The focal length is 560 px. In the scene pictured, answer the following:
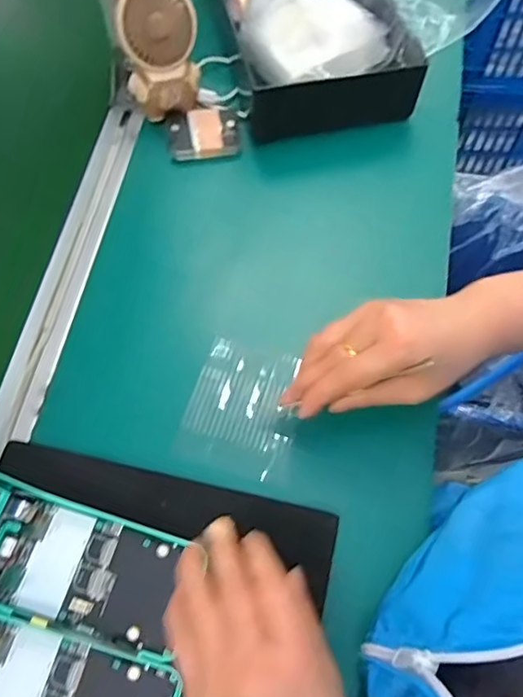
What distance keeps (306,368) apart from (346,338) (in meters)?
0.03

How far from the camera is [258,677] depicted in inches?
10.17

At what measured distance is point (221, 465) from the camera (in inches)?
16.02

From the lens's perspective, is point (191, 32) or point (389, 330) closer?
point (389, 330)

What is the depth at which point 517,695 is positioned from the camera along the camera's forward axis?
0.21 m

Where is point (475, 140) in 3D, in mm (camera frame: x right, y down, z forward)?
(434, -416, 1198)

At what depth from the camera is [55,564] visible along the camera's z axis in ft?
1.16

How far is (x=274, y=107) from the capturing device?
21.10 inches

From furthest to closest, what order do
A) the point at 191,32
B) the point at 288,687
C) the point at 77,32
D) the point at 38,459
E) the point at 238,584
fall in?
the point at 77,32 > the point at 191,32 > the point at 38,459 > the point at 238,584 > the point at 288,687

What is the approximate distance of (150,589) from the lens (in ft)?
1.12

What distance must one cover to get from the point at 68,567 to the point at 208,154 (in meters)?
0.38

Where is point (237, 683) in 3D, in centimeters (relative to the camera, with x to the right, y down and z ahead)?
(-1.2, 16.6, 25.8)

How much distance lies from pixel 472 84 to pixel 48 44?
75.7 centimetres

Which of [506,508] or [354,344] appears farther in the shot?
[354,344]

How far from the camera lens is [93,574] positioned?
1.142 feet

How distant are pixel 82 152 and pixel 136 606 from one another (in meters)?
0.62

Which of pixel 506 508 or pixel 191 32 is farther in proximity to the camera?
pixel 191 32

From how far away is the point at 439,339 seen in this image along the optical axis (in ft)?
1.16

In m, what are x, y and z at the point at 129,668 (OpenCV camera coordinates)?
(-0.080, 0.196, 0.318)

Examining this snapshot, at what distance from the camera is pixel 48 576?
0.35 metres

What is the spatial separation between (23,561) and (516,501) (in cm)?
30.3

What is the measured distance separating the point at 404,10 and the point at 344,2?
58 millimetres

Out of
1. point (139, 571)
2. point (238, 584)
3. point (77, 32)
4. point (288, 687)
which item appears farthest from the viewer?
point (77, 32)
